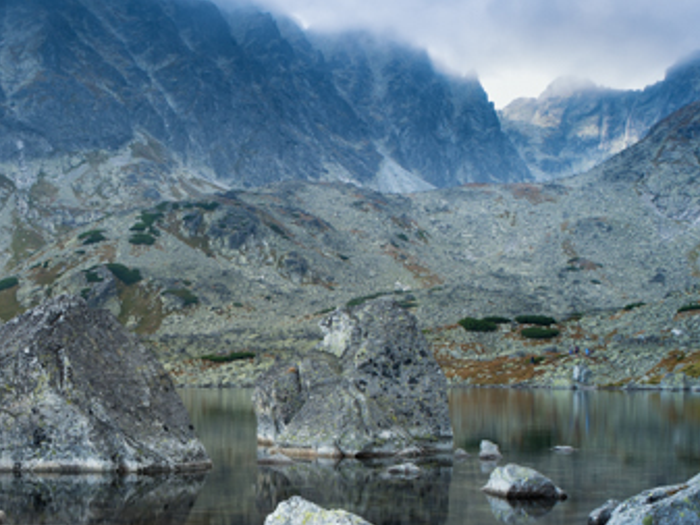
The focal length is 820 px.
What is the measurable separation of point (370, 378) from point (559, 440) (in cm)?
1028

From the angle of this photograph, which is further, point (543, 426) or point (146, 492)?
point (543, 426)

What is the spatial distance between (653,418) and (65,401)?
40.3 metres

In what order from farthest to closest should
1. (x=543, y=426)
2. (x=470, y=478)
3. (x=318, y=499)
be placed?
1. (x=543, y=426)
2. (x=470, y=478)
3. (x=318, y=499)

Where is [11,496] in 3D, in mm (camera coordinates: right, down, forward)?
(-10291, 7150, 22866)

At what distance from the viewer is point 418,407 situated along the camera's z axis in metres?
40.7

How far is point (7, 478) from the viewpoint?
2712 centimetres

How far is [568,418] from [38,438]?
4047cm

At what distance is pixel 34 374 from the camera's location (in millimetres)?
29112

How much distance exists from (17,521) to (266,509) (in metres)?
6.91

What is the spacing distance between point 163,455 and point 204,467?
6.32 ft

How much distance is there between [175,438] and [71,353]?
541 centimetres

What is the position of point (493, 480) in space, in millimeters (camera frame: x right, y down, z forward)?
(4396, 6999, 26452)

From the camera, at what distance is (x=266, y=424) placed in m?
40.2

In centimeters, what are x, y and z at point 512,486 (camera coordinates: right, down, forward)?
(479, 694, 2556)

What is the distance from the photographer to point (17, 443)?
93.4ft

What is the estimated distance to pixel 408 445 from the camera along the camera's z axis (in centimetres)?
3808

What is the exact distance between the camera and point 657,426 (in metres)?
49.9

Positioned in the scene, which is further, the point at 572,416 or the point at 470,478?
the point at 572,416

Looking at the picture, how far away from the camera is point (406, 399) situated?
4087cm

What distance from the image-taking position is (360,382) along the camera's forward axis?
1608 inches

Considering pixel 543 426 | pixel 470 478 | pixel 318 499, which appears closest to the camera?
pixel 318 499

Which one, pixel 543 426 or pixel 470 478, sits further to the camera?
pixel 543 426
